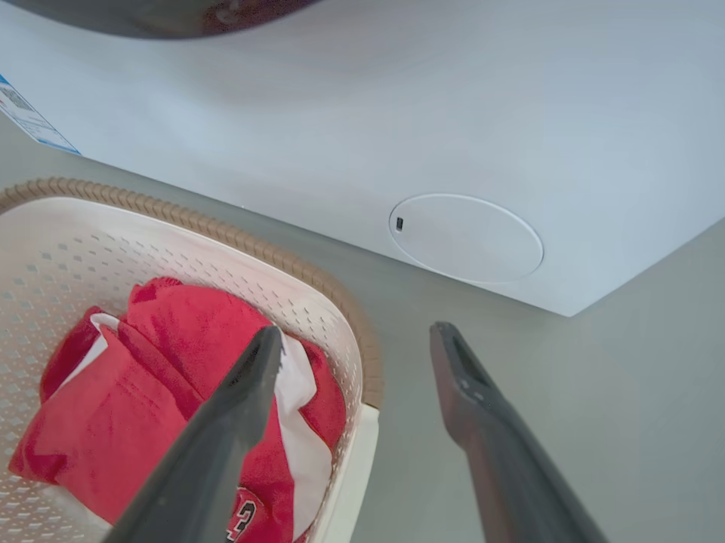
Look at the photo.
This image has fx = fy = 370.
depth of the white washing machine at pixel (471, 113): 15.6 cm
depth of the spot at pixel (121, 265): 28.6 cm
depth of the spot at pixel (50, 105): 30.8 cm
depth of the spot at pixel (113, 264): 28.4 cm
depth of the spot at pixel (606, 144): 14.6 cm
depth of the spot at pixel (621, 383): 31.9 cm
